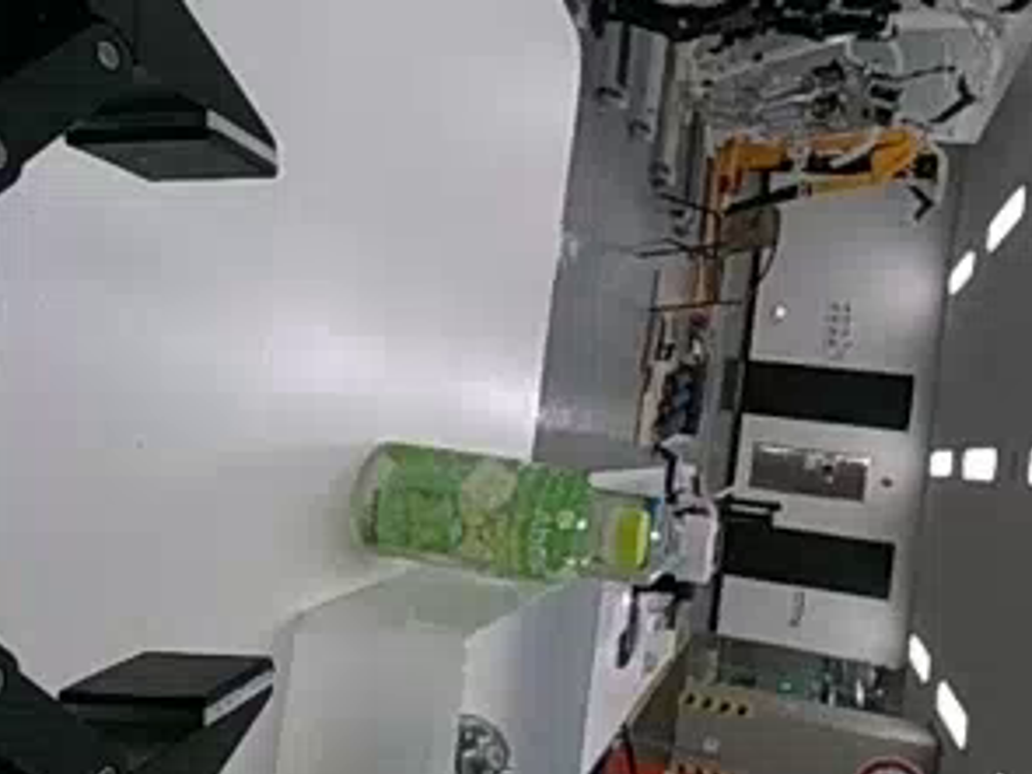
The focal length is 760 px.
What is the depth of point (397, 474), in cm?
40.1
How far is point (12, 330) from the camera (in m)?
0.225
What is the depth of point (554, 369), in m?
3.576
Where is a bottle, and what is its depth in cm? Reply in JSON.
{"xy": [505, 516], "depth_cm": 38.2}
